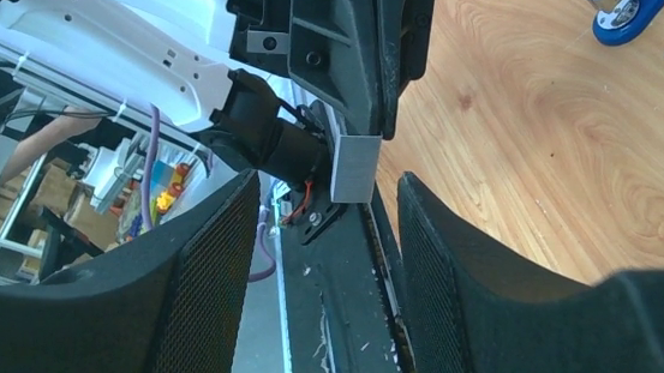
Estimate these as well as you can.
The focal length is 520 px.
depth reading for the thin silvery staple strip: 155 mm
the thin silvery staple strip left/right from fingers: right by 9 mm
